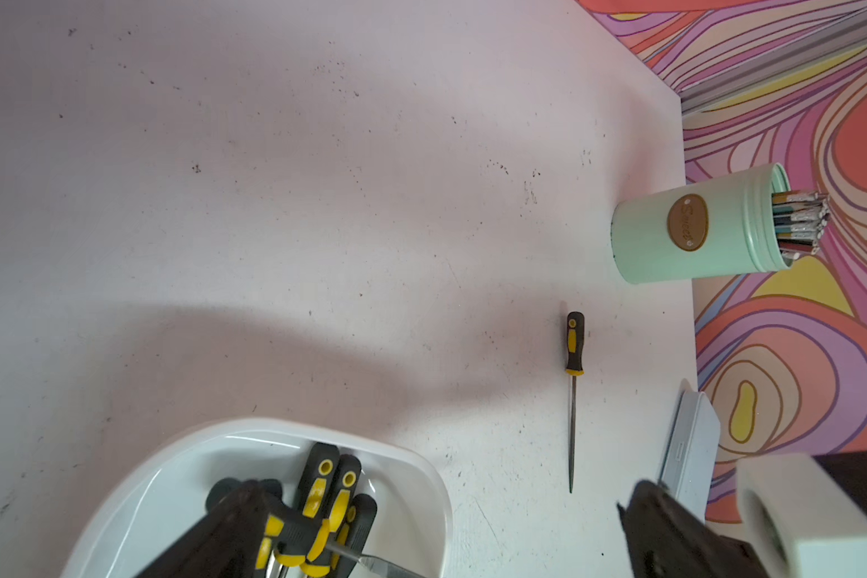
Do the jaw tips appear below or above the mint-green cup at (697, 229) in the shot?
The jaw tips appear below the mint-green cup at (697, 229) in the shot.

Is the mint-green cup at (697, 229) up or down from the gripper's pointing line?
For pointing at the mint-green cup at (697, 229), the required vertical shift in gripper coordinates is down.

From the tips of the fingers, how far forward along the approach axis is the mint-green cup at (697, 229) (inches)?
Something like 12.5 inches.

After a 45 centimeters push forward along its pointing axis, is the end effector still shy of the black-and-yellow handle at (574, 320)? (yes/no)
no

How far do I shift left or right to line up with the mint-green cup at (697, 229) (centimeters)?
For the mint-green cup at (697, 229): 26.7 centimeters to the right.

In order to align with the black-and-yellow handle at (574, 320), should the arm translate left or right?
Right, as far as I can tell.

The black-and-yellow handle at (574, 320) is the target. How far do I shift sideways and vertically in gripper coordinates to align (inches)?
The alignment correction needed for the black-and-yellow handle at (574, 320) in gripper coordinates is 5.3 inches to the right and 4.4 inches down.

